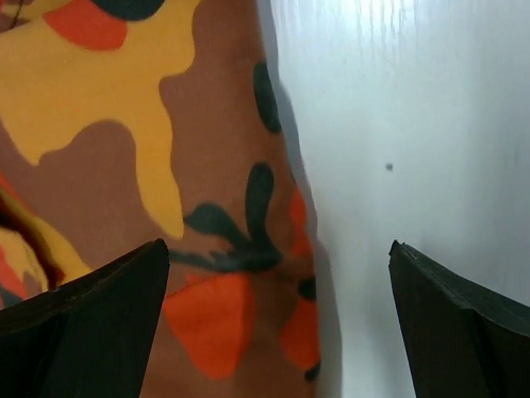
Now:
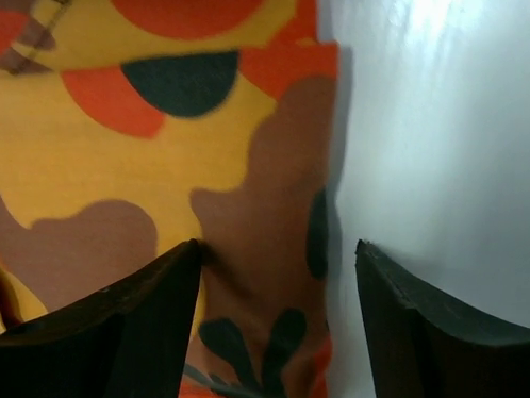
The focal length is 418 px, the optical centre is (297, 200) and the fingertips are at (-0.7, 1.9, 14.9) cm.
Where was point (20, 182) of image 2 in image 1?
[26, 125]
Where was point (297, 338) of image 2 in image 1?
[268, 189]
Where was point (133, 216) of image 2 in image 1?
[115, 130]
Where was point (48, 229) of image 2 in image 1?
[52, 161]
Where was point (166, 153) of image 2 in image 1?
[133, 56]
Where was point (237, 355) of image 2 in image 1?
[224, 225]
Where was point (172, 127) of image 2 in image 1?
[133, 30]
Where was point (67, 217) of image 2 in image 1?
[65, 146]
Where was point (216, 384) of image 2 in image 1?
[218, 262]
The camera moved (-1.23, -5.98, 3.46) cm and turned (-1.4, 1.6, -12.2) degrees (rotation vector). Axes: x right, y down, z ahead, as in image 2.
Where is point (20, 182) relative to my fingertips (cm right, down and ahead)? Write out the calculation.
Same point in image 1: (26, 125)
Lens distortion: small
Corrected for the turn = (26, 125) rotated by (1.4, -1.6, 12.2) degrees = (31, 55)
Parallax in y = 55 - 182 = -127 px
Pixels from centre = 55 - 200 = -145 px
Depth = (focal length * move down - pixels from centre * move ahead) / parallax = (418 * (-5.98) - (-145) * 3.46) / (-127) = (-2499.64 - (-501.7)) / (-127) = -1997.94 / (-127) = 15.7 cm
Right of the camera = (x - centre x) * depth / focal length = (20 - 297) * 15.7 / 418 = -10.4 cm
Down from the camera = (y - centre y) * depth / focal length = (182 - 200) * 15.7 / 418 = -0.7 cm
From the fingertips = (right, down, depth) - fingertips = (-10.4, -0.7, 15.7) - (-0.7, 1.9, 14.9) = (-9.7, -2.6, 0.8) cm
Between the fingers? no
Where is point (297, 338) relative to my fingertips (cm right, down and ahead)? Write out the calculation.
Same point in image 1: (268, 189)
Lens distortion: small
Corrected for the turn = (268, 189) rotated by (1.4, -1.6, 12.2) degrees = (260, 172)
Parallax in y = 172 - 338 = -166 px
Pixels from centre = 172 - 200 = -28 px
Depth = (focal length * move down - pixels from centre * move ahead) / parallax = (418 * (-5.98) - (-28) * 3.46) / (-166) = (-2499.64 - (-96.88)) / (-166) = -2402.76 / (-166) = 14.5 cm
Right of the camera = (x - centre x) * depth / focal length = (297 - 297) * 14.5 / 418 = 0.0 cm
Down from the camera = (y - centre y) * depth / focal length = (338 - 200) * 14.5 / 418 = 4.8 cm
From the fingertips = (right, down, depth) - fingertips = (0.0, 4.8, 14.5) - (-0.7, 1.9, 14.9) = (0.7, 2.9, -0.4) cm
Between the fingers? maybe
